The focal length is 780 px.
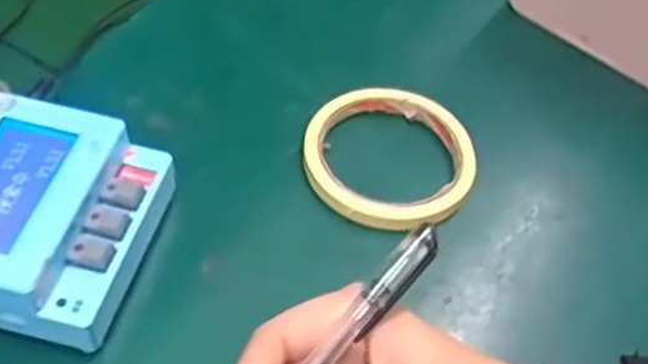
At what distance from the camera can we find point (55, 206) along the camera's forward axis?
0.342 metres

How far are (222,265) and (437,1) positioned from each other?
0.823ft

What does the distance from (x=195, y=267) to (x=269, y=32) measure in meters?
0.180

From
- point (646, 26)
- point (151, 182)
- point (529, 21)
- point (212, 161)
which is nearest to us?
point (151, 182)

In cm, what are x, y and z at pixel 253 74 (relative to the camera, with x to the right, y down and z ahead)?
(-4.2, -6.3, 46.6)

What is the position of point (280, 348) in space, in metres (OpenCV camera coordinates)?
(-0.015, 0.058, 0.266)

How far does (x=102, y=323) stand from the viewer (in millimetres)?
354

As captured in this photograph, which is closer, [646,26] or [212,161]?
[212,161]

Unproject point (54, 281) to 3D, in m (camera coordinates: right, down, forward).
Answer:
(-0.116, 0.043, 0.334)

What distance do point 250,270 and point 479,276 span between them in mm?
115

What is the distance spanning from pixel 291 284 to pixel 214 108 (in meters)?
0.125

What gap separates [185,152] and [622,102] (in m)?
0.269

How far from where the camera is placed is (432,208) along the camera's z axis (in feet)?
1.302

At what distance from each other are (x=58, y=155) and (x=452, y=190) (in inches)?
7.73

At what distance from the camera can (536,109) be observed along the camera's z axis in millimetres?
481

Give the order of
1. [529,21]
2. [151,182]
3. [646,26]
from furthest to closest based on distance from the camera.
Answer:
[529,21] > [646,26] > [151,182]

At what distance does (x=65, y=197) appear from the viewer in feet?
1.131

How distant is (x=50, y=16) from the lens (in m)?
0.505

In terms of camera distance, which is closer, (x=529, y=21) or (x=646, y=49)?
(x=646, y=49)

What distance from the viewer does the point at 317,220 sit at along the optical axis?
400 millimetres

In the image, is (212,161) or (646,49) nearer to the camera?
(212,161)

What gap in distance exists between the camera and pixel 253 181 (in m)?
0.411

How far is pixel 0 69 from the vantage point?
1.557 ft
